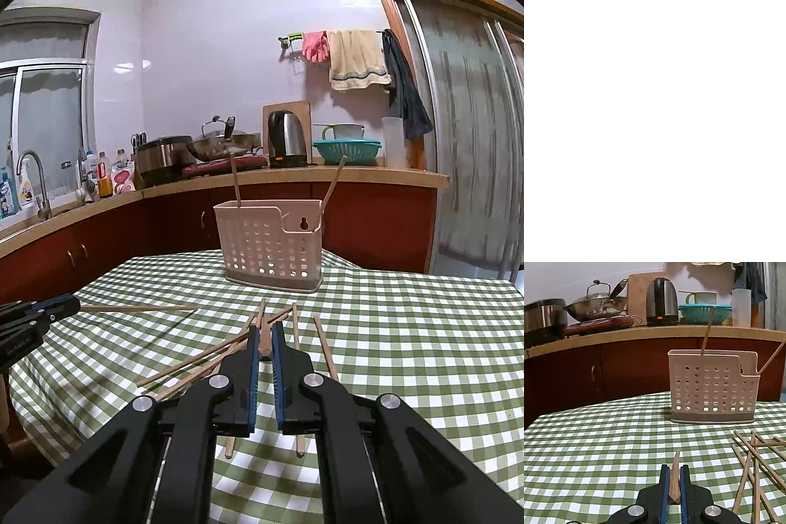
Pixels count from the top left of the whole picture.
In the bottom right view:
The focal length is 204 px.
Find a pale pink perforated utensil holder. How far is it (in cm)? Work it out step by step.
Pixel: (713, 388)
Edge pixels: (669, 383), (759, 384)
Span in the image = √((759 − 669)² + (384 − 383)²) = 90 px
Physical span ≈ 18.1 cm
Depth = focal length × physical span / span in the image = 204 × 18.1 / 90 = 41.0 cm
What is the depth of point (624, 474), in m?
0.29
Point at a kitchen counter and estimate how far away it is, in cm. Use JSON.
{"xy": [642, 332], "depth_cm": 65.7}
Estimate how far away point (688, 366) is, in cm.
37.1
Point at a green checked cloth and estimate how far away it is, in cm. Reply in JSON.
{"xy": [596, 459], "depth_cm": 32.5}
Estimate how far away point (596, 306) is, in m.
0.77
